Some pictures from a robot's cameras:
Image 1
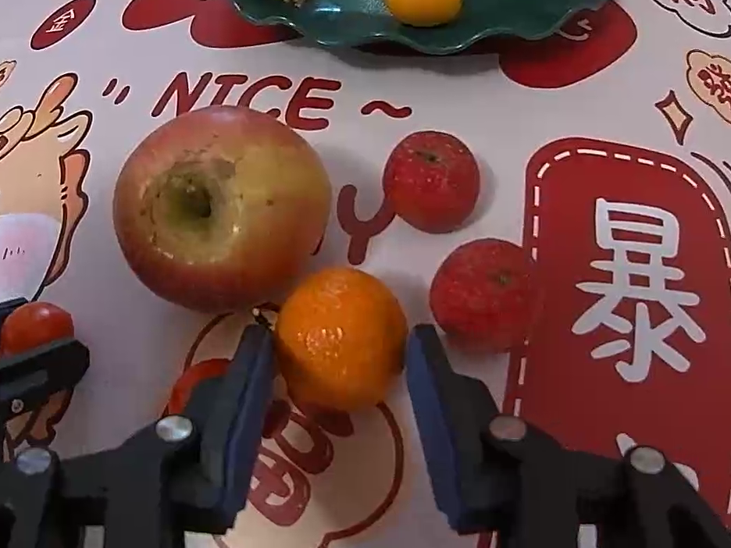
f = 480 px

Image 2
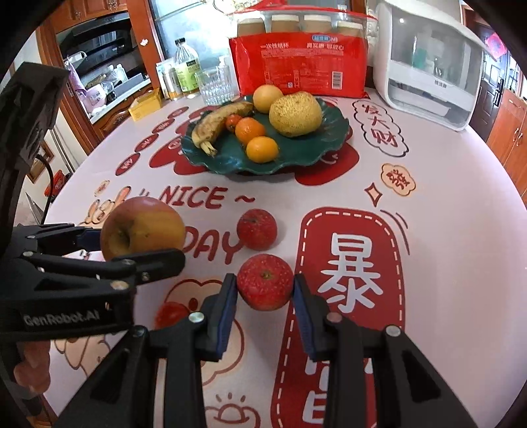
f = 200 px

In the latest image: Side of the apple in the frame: left.
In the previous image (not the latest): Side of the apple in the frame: left.
